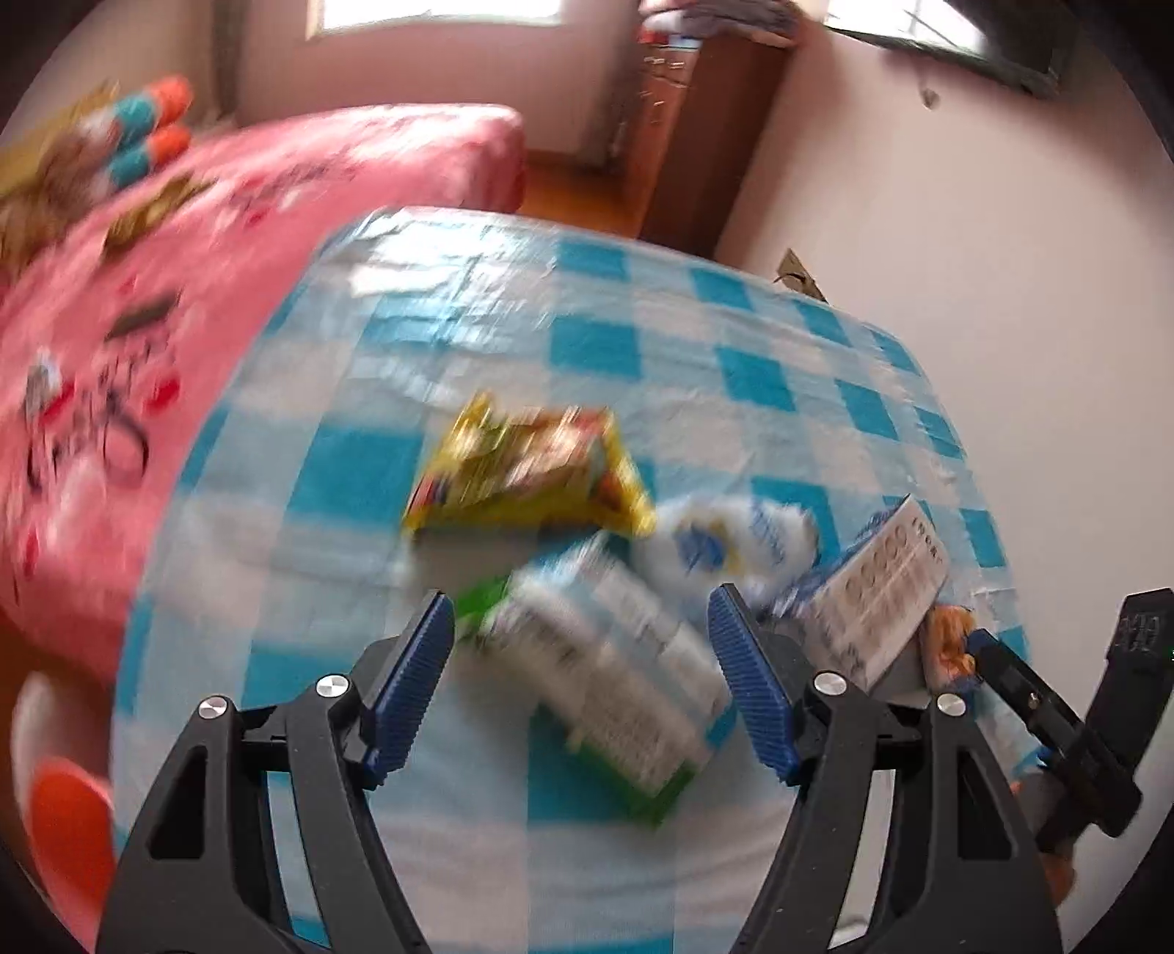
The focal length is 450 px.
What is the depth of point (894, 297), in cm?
67.5
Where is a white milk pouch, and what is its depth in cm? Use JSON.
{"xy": [723, 547], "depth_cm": 18.4}
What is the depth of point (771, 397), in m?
0.28
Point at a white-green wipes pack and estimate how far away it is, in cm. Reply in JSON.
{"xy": [616, 682], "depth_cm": 13.4}
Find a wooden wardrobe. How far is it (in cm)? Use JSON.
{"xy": [698, 118], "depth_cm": 108.0}
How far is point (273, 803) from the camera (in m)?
0.10
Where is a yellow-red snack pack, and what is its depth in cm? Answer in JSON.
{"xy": [529, 470], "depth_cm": 17.7}
